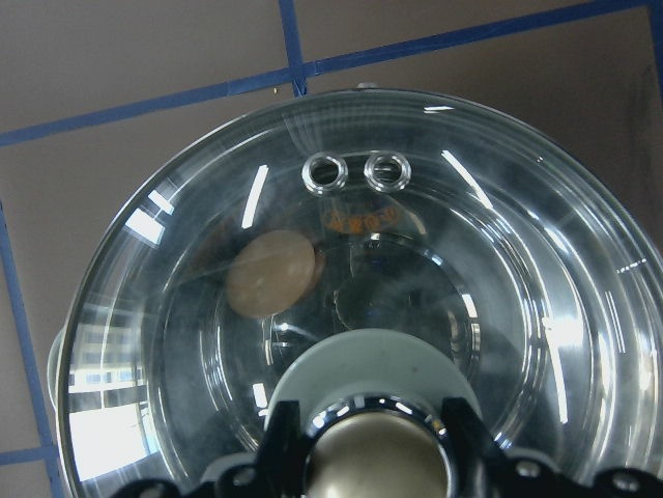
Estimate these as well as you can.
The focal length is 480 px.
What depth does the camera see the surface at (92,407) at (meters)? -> 0.193
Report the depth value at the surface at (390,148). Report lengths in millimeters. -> 210
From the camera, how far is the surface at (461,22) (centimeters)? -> 32.2
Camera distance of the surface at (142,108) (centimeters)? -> 34.4
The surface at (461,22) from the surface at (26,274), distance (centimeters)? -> 36.3
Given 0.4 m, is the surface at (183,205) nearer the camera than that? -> yes
